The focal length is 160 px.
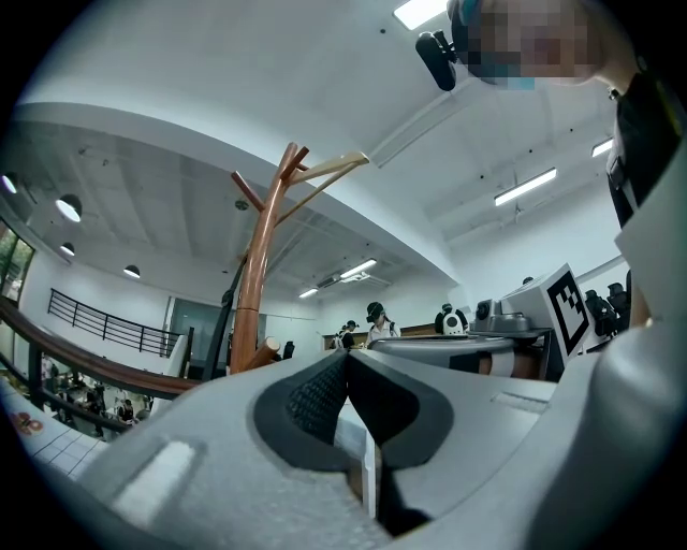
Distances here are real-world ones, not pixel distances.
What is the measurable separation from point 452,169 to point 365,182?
1.65m

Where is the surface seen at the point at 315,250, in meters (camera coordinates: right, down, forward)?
(-0.722, -0.505, 3.824)

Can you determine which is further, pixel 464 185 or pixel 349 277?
pixel 349 277

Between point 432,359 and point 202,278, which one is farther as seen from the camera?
point 202,278

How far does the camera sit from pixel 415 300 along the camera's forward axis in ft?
12.51

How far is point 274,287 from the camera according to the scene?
17.576ft

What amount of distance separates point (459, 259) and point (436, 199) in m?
1.52

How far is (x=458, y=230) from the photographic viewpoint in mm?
3069

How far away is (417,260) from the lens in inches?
79.96

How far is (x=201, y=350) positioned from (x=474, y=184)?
25.958 feet

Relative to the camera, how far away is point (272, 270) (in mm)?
4550

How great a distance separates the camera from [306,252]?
3895 mm

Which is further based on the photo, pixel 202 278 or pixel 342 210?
pixel 202 278

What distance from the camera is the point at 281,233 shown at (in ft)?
10.59

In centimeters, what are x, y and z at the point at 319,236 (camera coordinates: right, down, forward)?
(-54.8, -74.4, 336.9)

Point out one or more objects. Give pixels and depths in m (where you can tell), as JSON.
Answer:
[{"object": "hanger", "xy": [326, 168]}, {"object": "rack", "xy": [253, 290], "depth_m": 0.217}]

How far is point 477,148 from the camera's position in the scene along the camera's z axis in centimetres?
163.2

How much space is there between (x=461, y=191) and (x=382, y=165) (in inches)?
62.94
